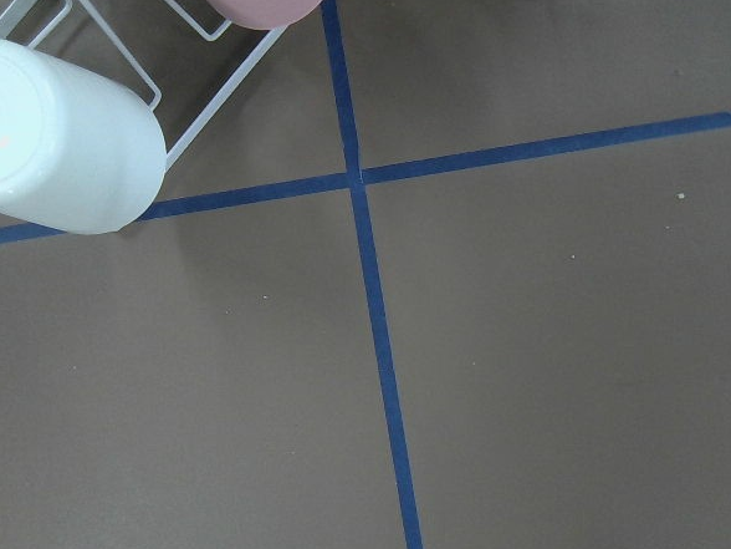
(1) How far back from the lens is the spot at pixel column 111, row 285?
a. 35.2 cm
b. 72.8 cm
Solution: a
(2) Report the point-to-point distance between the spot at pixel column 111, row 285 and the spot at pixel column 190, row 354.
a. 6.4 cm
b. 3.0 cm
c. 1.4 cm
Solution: a
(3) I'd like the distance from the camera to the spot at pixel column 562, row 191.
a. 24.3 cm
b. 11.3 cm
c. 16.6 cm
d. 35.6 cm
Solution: d
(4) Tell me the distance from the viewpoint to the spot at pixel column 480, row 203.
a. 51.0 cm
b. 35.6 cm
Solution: b
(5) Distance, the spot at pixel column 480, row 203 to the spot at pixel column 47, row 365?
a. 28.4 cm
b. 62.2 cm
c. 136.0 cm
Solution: a
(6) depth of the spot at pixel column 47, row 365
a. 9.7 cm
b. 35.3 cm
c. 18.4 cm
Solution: b
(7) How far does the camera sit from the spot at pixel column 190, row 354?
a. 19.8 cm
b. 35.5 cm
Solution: b
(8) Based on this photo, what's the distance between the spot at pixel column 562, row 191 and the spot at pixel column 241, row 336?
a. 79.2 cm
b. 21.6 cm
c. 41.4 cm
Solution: b
